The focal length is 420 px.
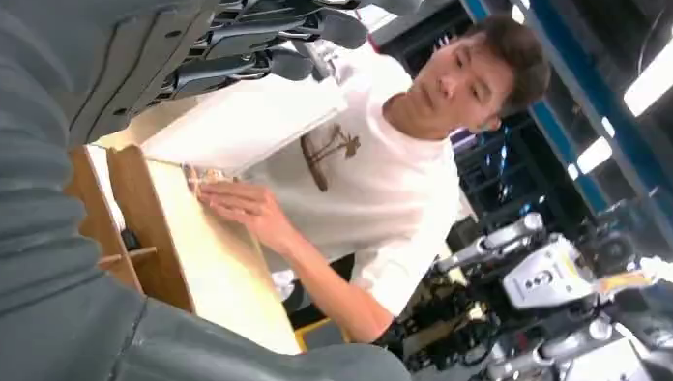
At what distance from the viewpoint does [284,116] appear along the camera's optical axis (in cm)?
61.9

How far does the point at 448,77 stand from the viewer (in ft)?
2.475

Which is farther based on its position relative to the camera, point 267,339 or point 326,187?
point 326,187

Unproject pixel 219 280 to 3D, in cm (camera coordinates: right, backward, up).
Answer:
(-16.7, -61.9, -13.1)

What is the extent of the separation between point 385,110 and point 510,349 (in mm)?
1644

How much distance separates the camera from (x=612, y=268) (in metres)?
1.739

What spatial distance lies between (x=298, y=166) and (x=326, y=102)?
0.302m

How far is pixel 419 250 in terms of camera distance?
86.3cm

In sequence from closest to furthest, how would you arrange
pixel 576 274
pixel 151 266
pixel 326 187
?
pixel 151 266 < pixel 326 187 < pixel 576 274

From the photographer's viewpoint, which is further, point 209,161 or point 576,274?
point 576,274

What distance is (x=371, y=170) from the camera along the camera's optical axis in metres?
0.858

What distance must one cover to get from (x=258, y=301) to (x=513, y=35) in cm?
61.9

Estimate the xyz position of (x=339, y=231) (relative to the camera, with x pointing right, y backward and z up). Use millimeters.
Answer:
(9, -895, -87)

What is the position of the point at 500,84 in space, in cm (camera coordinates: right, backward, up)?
(29.1, -72.6, 18.8)

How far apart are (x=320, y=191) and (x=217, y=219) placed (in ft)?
0.877

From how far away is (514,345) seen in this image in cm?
197.9

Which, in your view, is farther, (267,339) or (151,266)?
(267,339)

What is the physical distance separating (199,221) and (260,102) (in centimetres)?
21.0

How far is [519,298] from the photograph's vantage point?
1883 mm

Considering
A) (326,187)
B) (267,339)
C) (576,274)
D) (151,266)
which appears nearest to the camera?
(151,266)

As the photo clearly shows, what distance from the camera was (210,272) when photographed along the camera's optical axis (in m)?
0.611

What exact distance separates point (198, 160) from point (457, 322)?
1807mm

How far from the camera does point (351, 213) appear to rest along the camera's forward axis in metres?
0.874
